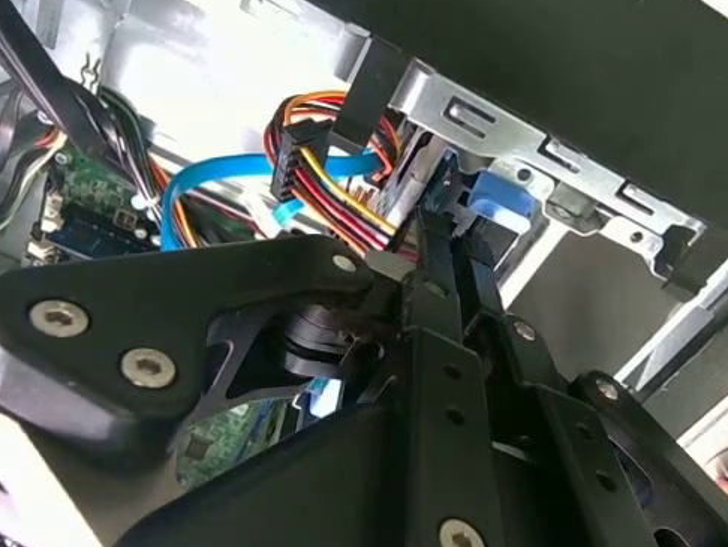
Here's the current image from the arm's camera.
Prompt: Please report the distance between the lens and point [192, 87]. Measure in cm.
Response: 30.8 centimeters

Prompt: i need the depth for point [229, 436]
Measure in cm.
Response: 41.8 centimeters

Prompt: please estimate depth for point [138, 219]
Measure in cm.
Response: 32.5 centimeters

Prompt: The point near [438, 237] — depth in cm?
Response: 14.8 centimeters

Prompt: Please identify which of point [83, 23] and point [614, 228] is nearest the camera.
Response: Point [614, 228]

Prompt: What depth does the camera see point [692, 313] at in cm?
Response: 15.3 centimeters

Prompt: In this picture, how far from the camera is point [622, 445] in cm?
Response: 10.6 centimeters

